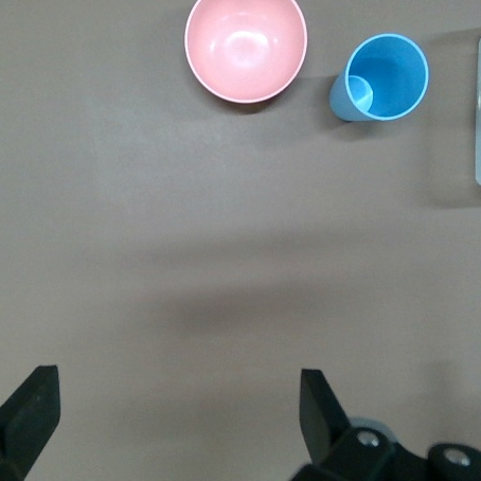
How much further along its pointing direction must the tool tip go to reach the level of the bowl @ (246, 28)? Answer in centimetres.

34.7 cm

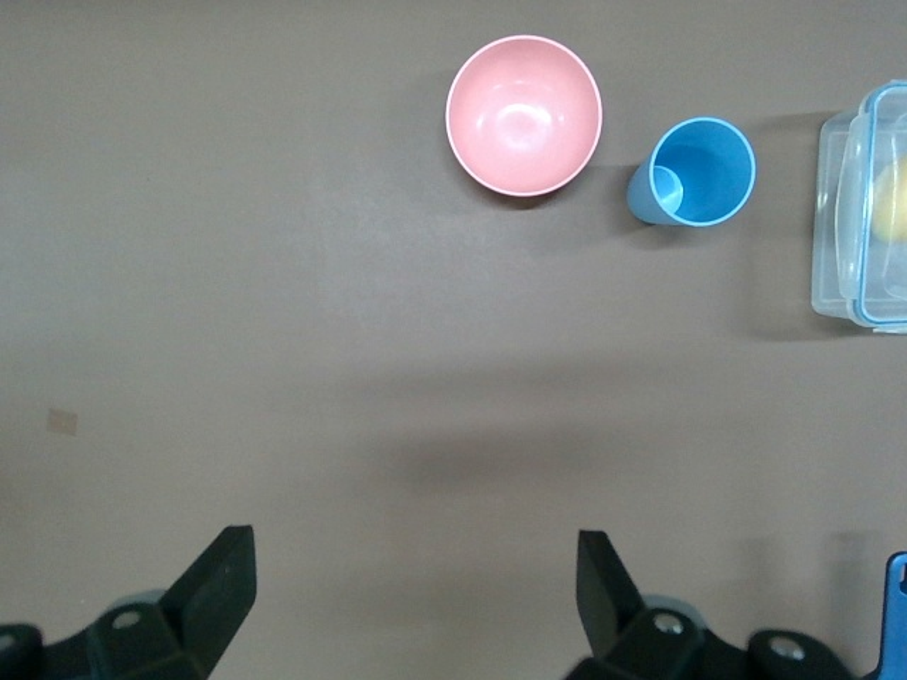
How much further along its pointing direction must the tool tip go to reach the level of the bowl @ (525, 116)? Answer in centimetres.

36.9 cm

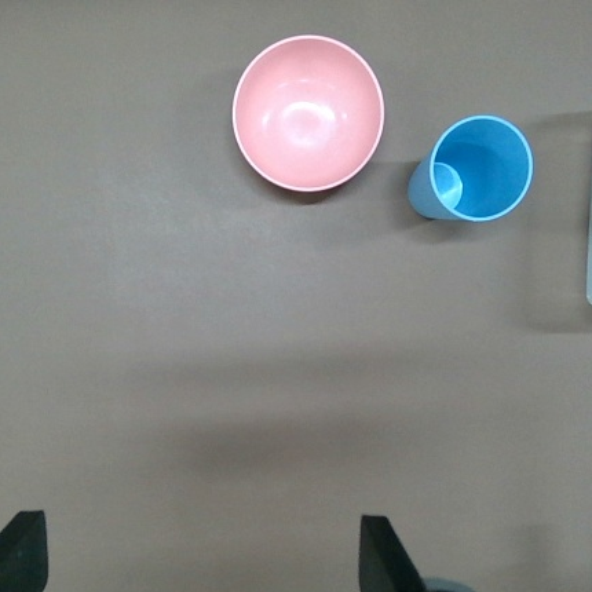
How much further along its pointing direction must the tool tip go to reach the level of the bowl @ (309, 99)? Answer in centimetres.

36.8 cm

